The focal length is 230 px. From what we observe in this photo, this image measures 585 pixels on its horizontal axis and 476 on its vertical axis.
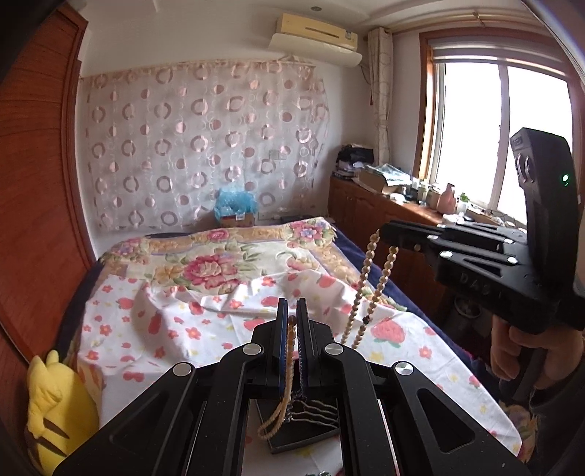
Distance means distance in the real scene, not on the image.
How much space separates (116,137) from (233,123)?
105.8 cm

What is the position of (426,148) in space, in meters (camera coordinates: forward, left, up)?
(1.571, -1.182, 0.884)

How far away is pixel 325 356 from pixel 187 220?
6.842 ft

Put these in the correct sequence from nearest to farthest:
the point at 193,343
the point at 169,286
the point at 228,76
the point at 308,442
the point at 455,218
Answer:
the point at 308,442 < the point at 193,343 < the point at 169,286 < the point at 455,218 < the point at 228,76

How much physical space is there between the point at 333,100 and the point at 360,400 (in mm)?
2377

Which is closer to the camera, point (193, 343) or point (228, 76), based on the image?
point (193, 343)

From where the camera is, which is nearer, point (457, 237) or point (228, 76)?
point (457, 237)

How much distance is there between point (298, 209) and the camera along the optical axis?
2.228 m

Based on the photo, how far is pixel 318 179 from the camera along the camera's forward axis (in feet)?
7.192

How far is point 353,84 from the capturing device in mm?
1813

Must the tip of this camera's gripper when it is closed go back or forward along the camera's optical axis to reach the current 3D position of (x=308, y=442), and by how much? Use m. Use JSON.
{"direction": "forward", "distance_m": 0.076}

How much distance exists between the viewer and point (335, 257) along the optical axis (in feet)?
4.028

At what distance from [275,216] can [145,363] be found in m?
1.826

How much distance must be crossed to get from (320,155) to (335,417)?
7.134ft

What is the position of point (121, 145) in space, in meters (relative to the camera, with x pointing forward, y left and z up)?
(1.328, 1.427, 0.868)

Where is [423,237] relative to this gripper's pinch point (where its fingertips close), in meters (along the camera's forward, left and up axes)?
(0.013, -0.096, 0.043)

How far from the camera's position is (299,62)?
1.541 metres

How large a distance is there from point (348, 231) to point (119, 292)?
6.230ft

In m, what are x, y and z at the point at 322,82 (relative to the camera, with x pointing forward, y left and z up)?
(1.705, -0.292, 1.591)

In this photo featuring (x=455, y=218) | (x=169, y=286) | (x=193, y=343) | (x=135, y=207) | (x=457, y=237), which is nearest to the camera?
(x=457, y=237)

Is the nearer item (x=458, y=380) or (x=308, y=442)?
(x=308, y=442)

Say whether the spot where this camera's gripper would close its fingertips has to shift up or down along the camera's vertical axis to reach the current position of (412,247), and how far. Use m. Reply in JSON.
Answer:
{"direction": "up", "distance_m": 0.036}

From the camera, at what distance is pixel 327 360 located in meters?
0.078

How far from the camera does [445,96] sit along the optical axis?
49.97 inches

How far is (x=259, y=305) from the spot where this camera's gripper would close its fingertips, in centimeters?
75.6

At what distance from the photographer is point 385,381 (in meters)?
0.063

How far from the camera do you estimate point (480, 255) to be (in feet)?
0.338
